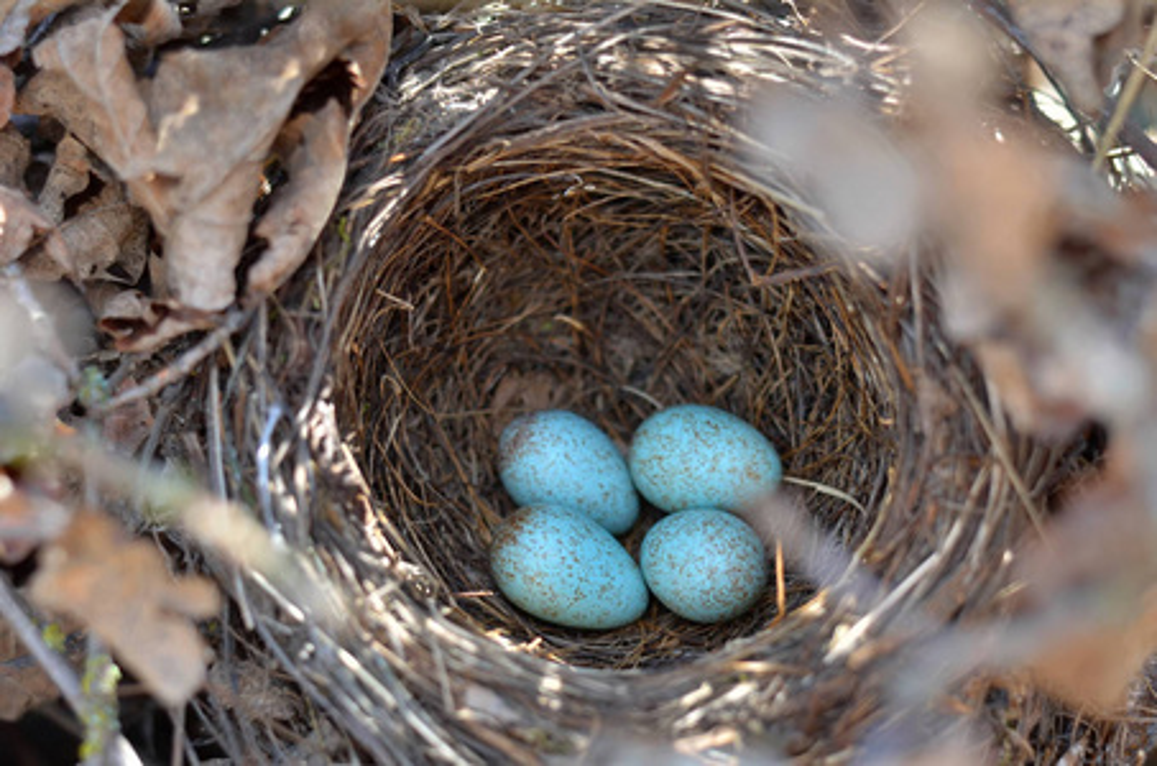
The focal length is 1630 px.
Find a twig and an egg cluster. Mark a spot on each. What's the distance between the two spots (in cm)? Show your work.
Twig: pixel (180, 363), depth ≈ 25.8 cm
Egg cluster: pixel (606, 506), depth ≈ 30.8 cm
Difference across the image ≈ 7.4 cm
Depth difference = 30.8 − 25.8 = 5.0 cm
Total distance = √(difference across the image² + depth difference²) = √(7.4² + 5.0²) = 8.9 cm
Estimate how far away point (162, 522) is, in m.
0.267
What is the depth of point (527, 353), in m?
0.322
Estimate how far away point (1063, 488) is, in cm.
24.8
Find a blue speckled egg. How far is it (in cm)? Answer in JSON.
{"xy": [565, 570], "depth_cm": 28.6}
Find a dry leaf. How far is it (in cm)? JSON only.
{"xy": [128, 603], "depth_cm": 21.8}
